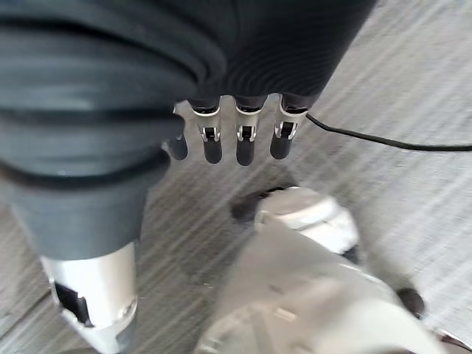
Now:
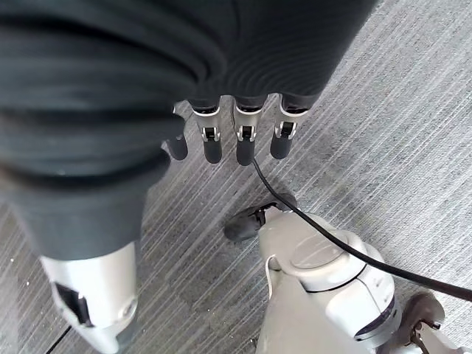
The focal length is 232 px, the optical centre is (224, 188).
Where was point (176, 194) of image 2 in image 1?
[192, 172]
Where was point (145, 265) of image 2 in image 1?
[152, 235]
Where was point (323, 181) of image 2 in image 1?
[326, 175]
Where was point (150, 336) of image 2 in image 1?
[146, 304]
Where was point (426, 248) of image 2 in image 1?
[414, 246]
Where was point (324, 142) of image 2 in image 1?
[330, 140]
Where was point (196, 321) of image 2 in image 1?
[192, 294]
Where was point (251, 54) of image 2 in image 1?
on the gripper
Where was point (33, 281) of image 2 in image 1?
hidden
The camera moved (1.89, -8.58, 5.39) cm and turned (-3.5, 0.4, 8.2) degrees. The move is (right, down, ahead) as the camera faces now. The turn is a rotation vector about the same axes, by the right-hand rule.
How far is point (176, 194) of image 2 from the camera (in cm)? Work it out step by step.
In image 1: (192, 172)
Lens distortion: small
With the camera's turn undone = (192, 172) rotated by (3.5, -0.4, -8.2) degrees = (187, 163)
Disparity in y = 163 - 194 = -31 px
Pixels from centre = 163 - 188 = -25 px
Depth = (focal length * move down - pixels from centre * move ahead) / disparity = (232 * (-8.58) - (-25) * 5.39) / (-31) = (-1990.56 - (-134.75)) / (-31) = -1855.81 / (-31) = 59.9 cm
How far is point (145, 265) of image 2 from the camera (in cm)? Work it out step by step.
In image 1: (152, 235)
Lens distortion: small
With the camera's turn undone = (152, 235) rotated by (3.5, -0.4, -8.2) degrees = (157, 230)
Disparity in y = 230 - 265 = -35 px
Pixels from centre = 230 - 188 = 42 px
Depth = (focal length * move down - pixels from centre * move ahead) / disparity = (232 * (-8.58) - 42 * 5.39) / (-35) = (-1990.56 - 226.38) / (-35) = -2216.94 / (-35) = 63.3 cm
